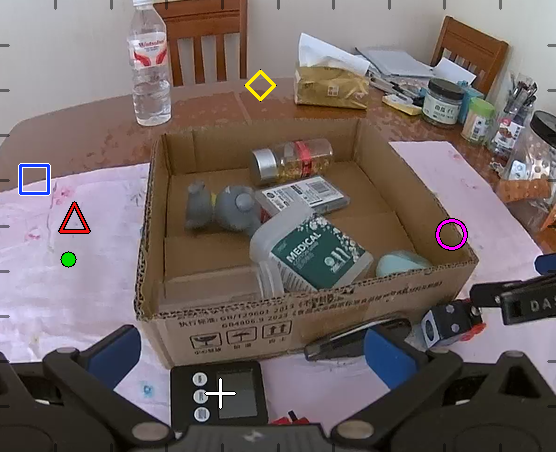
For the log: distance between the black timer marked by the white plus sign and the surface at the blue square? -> about 16.2 in
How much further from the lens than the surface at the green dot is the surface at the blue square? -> about 4.3 in
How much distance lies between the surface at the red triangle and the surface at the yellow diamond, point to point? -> about 17.9 in
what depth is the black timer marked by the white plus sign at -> about 8.8 in
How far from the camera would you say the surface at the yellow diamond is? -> about 25.9 in
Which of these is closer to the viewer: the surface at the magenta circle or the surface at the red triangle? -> the surface at the magenta circle
